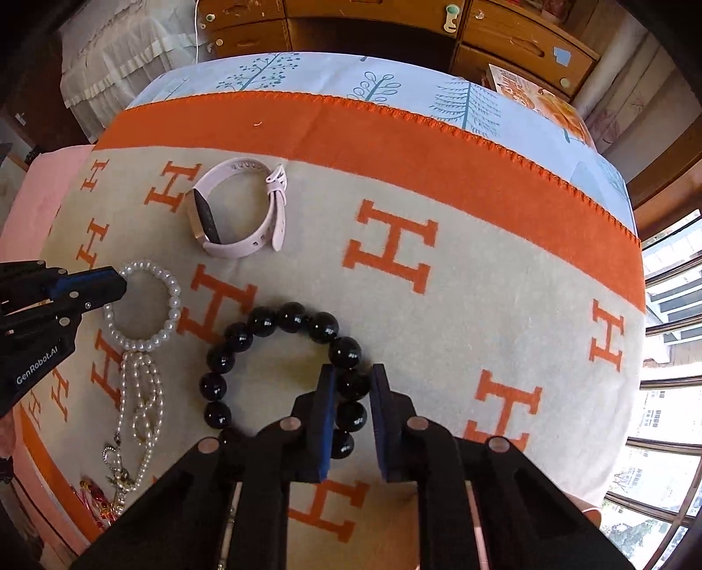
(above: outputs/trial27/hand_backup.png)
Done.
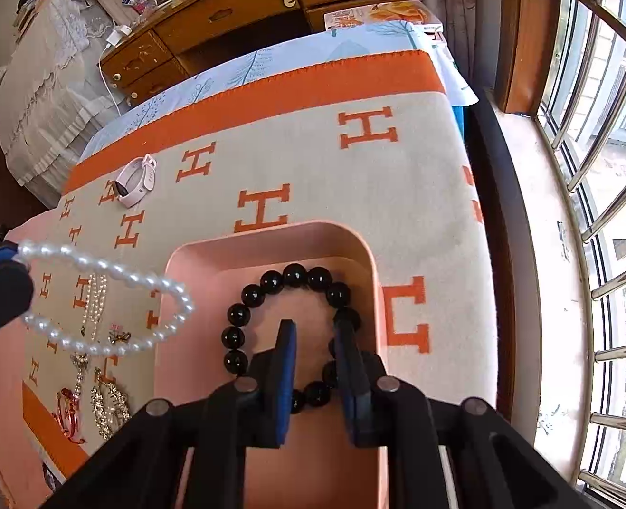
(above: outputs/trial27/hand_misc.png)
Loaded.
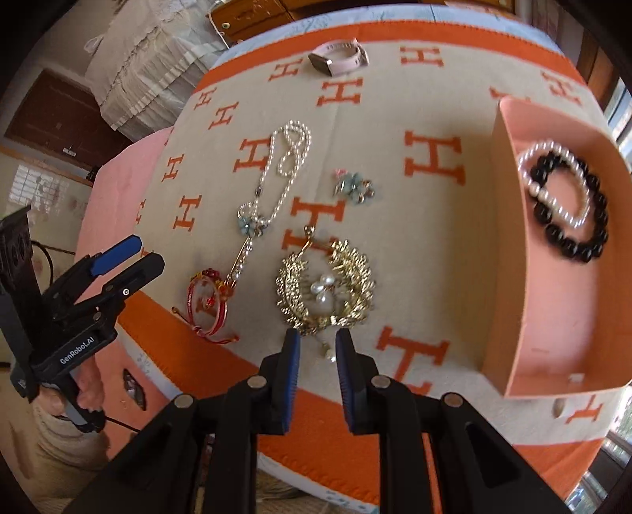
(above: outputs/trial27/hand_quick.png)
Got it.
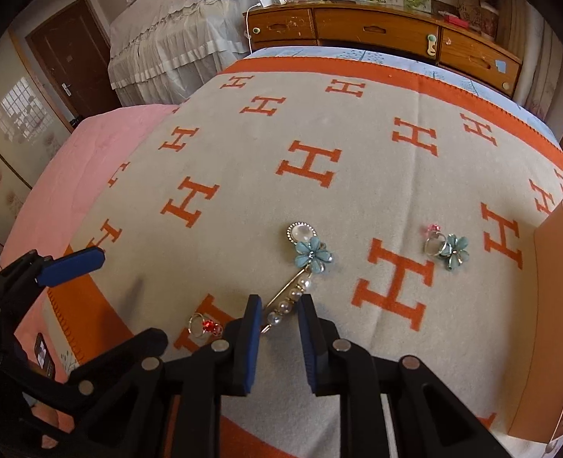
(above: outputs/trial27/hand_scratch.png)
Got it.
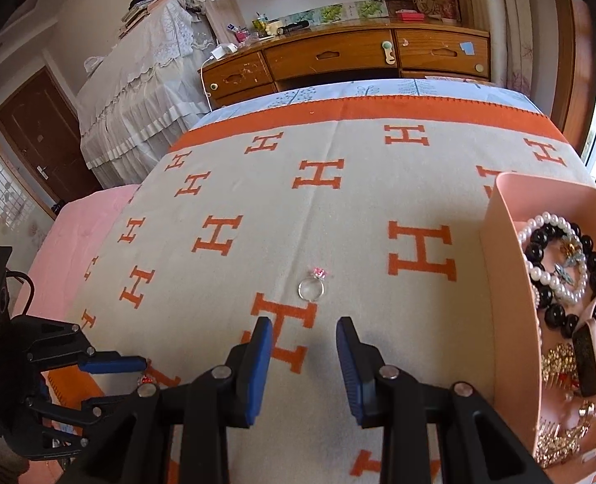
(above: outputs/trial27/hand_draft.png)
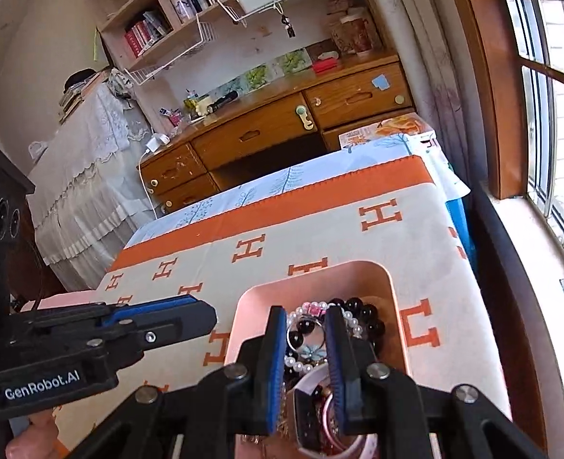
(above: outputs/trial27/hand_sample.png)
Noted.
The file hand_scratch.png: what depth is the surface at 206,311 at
13.6 cm

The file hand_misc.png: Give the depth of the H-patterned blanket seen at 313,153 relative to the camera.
22.4 cm

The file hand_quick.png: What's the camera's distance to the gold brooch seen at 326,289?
16.7 cm

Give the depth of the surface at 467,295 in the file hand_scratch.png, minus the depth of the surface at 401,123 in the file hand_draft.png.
-14.5 cm

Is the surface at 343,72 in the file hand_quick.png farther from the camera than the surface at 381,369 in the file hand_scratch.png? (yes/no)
yes

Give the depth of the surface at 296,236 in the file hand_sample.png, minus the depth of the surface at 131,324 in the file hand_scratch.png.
22.2 cm

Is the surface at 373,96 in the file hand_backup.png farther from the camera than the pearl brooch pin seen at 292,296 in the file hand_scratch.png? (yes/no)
yes

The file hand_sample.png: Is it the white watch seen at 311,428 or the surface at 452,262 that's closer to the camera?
the white watch seen at 311,428

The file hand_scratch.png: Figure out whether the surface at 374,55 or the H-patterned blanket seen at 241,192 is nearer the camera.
the H-patterned blanket seen at 241,192

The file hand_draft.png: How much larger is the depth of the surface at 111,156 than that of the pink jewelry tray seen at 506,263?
126.1 cm

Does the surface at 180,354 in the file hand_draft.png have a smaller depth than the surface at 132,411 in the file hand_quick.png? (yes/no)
yes

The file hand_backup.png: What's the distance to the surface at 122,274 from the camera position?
14.2 cm

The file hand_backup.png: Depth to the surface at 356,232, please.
14.5 cm

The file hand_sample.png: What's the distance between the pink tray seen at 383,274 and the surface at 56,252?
236.0 cm

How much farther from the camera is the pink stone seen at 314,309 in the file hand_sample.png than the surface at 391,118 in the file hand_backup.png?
6.9 cm

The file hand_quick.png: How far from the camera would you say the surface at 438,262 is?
13.9 cm

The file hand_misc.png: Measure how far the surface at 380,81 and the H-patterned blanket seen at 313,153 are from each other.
10.4 cm

